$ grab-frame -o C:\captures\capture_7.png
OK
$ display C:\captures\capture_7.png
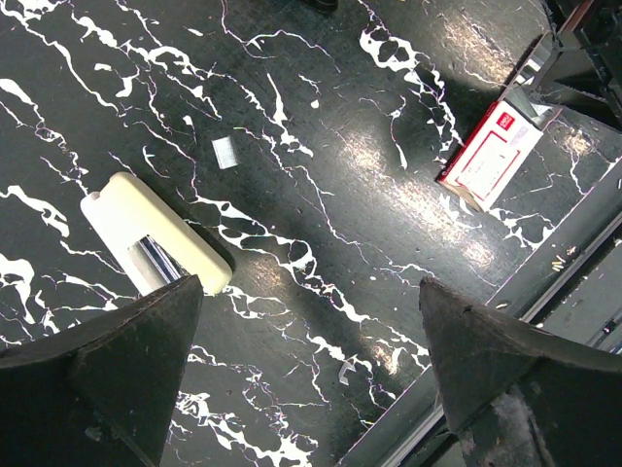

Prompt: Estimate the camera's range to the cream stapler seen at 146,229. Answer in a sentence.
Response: That's 24.9 centimetres.

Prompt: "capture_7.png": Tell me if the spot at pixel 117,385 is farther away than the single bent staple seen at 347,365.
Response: no

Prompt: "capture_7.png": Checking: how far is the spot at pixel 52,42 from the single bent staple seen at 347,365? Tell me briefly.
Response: About 31.4 centimetres.

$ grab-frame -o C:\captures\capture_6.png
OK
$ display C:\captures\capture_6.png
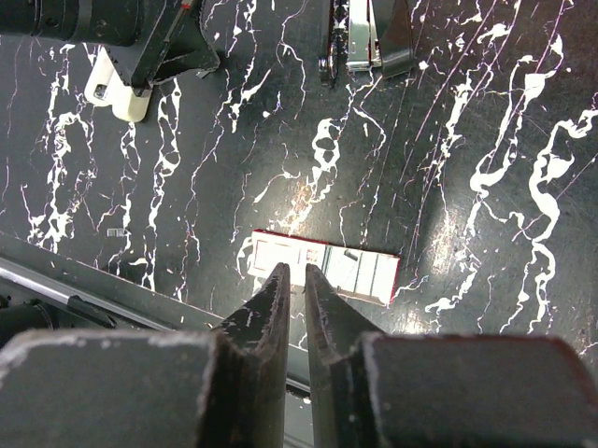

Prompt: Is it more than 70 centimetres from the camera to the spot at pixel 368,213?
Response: no

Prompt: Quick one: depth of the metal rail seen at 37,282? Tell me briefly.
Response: 42.4 centimetres from the camera.

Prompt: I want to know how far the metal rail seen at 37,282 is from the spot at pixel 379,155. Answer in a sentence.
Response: The distance is about 41.2 centimetres.

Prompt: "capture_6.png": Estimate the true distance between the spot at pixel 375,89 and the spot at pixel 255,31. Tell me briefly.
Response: 12.3 centimetres or so.

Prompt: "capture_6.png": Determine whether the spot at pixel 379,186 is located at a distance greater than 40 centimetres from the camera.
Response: no

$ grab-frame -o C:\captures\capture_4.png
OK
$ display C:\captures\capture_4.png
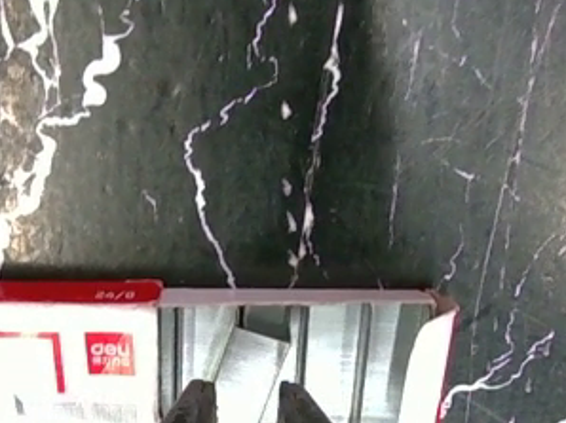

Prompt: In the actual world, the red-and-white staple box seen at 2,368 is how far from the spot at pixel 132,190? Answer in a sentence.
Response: My estimate is 4.6 centimetres.

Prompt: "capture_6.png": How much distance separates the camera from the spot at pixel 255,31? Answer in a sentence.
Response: The camera is 32.6 centimetres from the spot at pixel 255,31.

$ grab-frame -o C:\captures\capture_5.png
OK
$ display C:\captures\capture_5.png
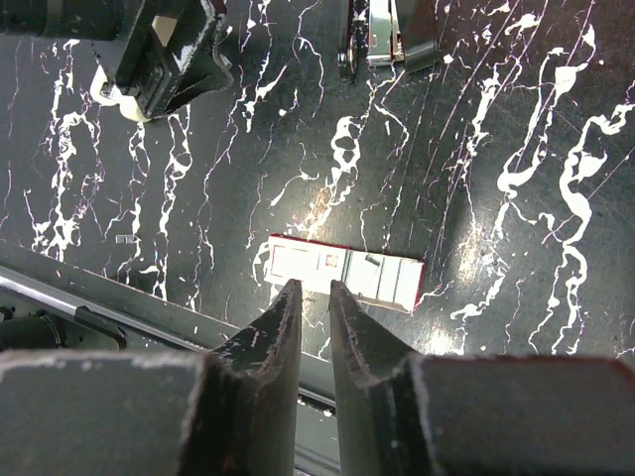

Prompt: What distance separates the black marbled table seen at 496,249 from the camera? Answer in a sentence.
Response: I'd estimate 28.6 centimetres.

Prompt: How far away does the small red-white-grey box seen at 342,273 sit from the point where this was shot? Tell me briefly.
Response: Around 31.2 centimetres.

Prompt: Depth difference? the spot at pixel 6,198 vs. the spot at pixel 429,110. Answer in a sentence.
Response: Depth difference is 14.3 centimetres.

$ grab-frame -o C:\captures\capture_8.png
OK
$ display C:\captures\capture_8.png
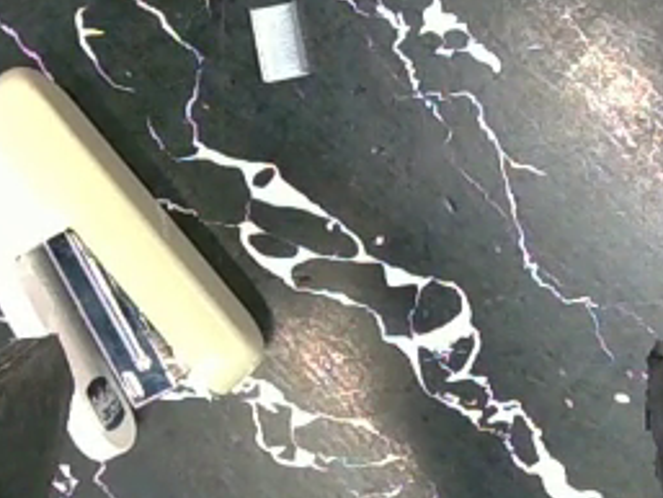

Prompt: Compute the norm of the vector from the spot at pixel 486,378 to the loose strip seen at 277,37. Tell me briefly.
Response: Around 11.5 centimetres, point to point.

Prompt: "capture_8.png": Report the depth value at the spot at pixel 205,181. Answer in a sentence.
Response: It's about 29.2 centimetres away.

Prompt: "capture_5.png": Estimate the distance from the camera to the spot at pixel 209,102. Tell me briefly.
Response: 34.9 centimetres.

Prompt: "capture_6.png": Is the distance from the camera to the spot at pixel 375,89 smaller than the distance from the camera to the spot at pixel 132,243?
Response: yes

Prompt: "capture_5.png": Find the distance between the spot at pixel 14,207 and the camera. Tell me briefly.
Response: Close to 43.3 centimetres.

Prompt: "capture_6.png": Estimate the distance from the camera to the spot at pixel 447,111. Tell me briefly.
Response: Maybe 28.2 centimetres.

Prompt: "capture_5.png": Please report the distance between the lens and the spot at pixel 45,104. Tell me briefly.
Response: Looks like 40.9 centimetres.

